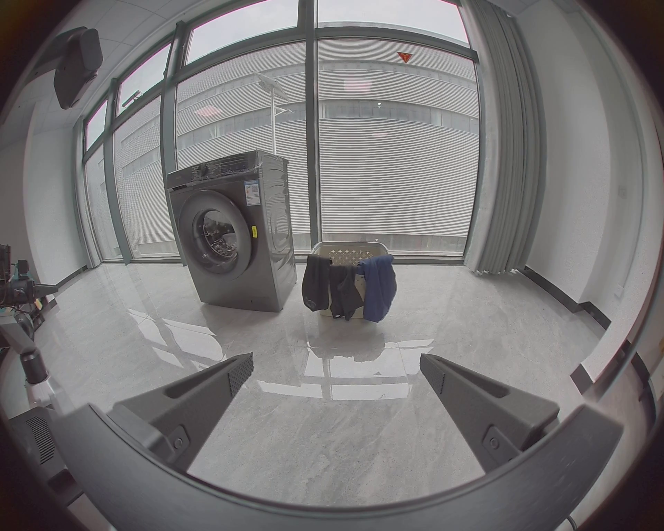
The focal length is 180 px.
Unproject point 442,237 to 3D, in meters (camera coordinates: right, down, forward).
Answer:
(1.031, -0.265, 1.523)

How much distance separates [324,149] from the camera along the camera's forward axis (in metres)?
1.279

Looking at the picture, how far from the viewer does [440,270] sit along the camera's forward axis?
56.40 inches

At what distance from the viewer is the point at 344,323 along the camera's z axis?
0.905 metres

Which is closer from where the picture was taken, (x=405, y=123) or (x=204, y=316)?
(x=204, y=316)

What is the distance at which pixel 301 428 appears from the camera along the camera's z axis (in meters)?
0.445

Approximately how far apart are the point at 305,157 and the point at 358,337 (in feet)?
4.334

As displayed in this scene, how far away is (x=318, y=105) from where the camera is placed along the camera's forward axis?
1087 millimetres

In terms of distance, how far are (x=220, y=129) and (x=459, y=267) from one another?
2.511 meters

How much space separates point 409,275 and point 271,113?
5.571ft

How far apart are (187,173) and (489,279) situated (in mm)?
2200

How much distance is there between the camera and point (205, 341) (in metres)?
0.757

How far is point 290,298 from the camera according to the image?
111.7 cm

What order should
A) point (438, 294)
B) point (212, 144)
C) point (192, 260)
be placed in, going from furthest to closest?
point (212, 144) > point (438, 294) > point (192, 260)

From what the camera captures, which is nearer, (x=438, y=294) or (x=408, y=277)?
(x=438, y=294)

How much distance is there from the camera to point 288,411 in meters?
0.498

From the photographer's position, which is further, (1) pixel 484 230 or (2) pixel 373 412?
(1) pixel 484 230

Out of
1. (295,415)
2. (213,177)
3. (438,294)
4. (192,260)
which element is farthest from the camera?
(438,294)

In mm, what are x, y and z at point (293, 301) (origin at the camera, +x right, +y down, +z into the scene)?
(-238, 223, 1088)

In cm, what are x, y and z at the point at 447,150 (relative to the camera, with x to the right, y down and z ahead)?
(97.0, -97.1, 119.7)

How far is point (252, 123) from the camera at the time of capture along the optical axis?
116.6 centimetres

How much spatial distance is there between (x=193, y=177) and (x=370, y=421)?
1239mm

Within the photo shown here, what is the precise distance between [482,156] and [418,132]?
2.044 feet
